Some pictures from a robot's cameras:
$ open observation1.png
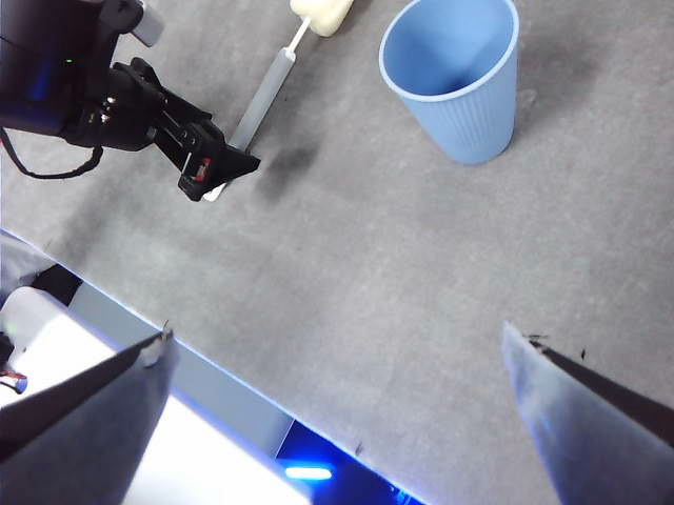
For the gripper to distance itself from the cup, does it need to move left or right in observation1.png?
left
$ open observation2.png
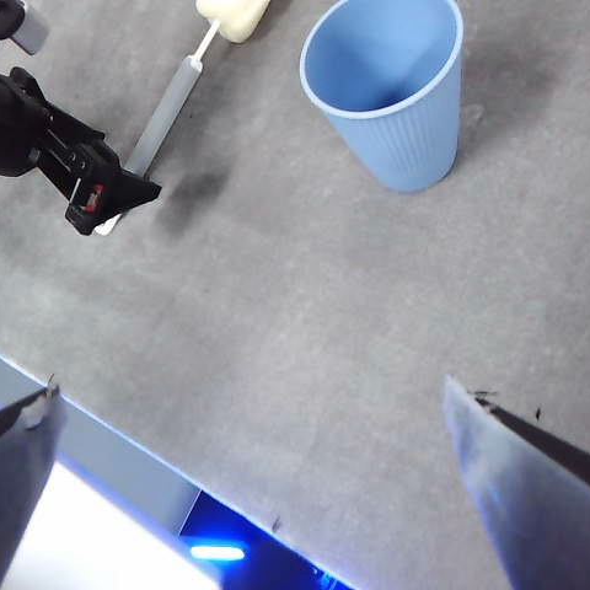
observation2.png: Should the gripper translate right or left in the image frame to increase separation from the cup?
left
